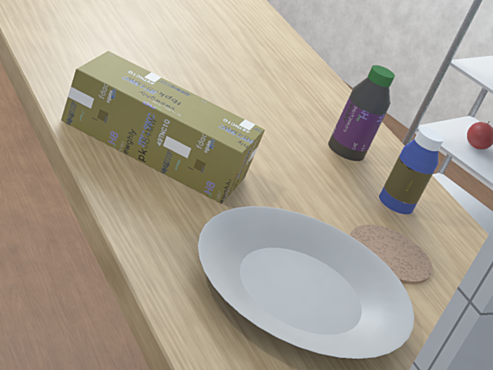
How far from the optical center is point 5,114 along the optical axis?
9.207ft

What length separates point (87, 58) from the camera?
1.172 m

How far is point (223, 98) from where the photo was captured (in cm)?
121.3

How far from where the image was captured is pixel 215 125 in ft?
3.275

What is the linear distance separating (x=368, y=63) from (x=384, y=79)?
2758mm

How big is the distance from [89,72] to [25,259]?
1.373 m

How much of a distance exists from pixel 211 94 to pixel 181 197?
262 mm

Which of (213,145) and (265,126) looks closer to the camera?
(213,145)

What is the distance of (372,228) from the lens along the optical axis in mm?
1060

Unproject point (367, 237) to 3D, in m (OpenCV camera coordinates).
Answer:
(0.131, 0.056, 1.041)

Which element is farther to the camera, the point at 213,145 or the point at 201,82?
the point at 201,82

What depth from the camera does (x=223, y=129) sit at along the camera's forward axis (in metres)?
0.996

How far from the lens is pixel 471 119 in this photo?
2501mm

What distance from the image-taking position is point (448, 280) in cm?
103.3

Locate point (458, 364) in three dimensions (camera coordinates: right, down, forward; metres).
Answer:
(0.110, 0.092, 0.499)

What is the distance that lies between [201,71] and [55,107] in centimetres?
26.8

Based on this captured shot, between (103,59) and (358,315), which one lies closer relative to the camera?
(358,315)
